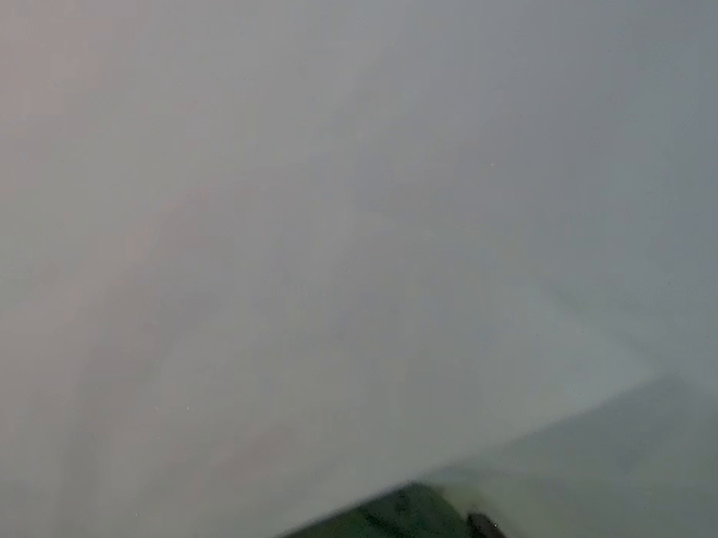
Operator: the depth at the point at (65, 149)? (in cm)
Robot: 14.1 cm.
Operator: How far back from the lens is the point at (365, 306)? (in cm)
Robot: 13.4 cm.
Operator: Measure the point at (445, 179) to the point at (365, 306), straight line. (in cm)
Robot: 3.8 cm.
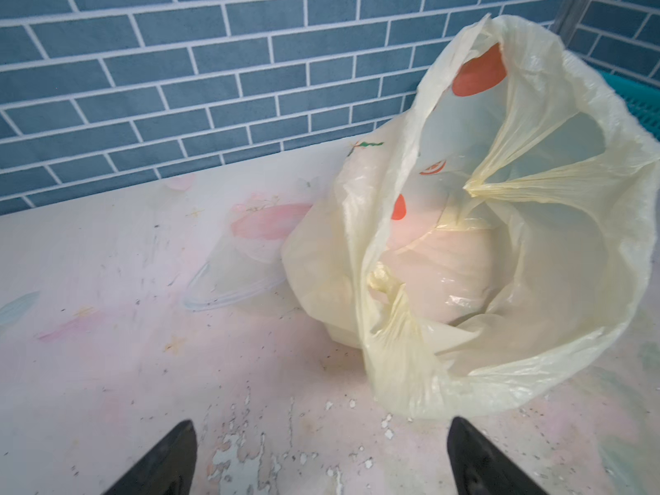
Operator: the depth at the point at (88, 364)? (in cm)
Robot: 28.8 cm.
Operator: How far back from the lens is the point at (56, 284)? (in cm)
Robot: 35.5 cm.
Operator: Measure the point at (346, 132) to the point at (88, 364), straight line. (in cm)
Robot: 59.1 cm.
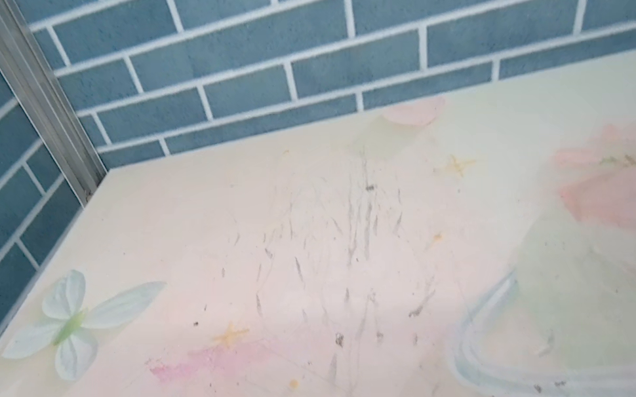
Operator: the depth at the point at (200, 286)? (in cm)
Robot: 28.6 cm.
Operator: How far back from the lens is the point at (187, 138)? (in cm)
Robot: 47.3 cm.
Operator: Measure the point at (412, 72) to the point at (408, 186), straight line. (in cm)
Robot: 15.2 cm.
